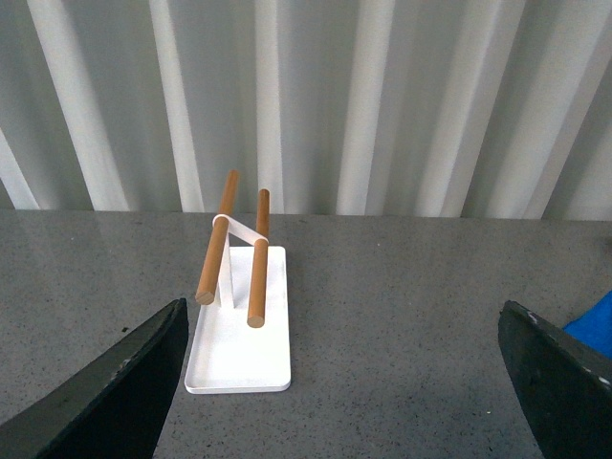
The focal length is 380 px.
- Which one is deeper in the image, the desktop @ (402, 316) or the point at (535, 251)?
- As for the point at (535, 251) and the desktop @ (402, 316), the farther away is the point at (535, 251).
- What's the range from the camera to the point at (416, 263)?
- The point at (416, 263) lies at roughly 0.595 m from the camera.
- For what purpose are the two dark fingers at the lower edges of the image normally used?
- They are normally used to grasp and hold objects.
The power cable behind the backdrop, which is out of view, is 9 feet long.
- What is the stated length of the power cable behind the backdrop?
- The power cable is stated to be 9 feet long.
- Which is at a greater distance from the camera, the point at (590, 18) or the point at (502, 116)?
- Of the point at (590, 18) and the point at (502, 116), the more remote from the camera is the point at (502, 116).
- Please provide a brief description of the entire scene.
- A white stand with a rectangular base holds two brown rods on a dark grey surface, with a pale, vertically folded backdrop behind it. Two dark gripper fingers extend into view from the lower left and lower right, and part of a bright blue item is visible at the right edge.
- Depth check: which is nearer the camera, the point at (144, 230) or the point at (375, 280)?
- In this photo, of the point at (144, 230) and the point at (375, 280), the one closer to the camera is the point at (375, 280).
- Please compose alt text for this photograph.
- A white stand bearing two brown rods rests on a dark surface before a pale, pleated backdrop.
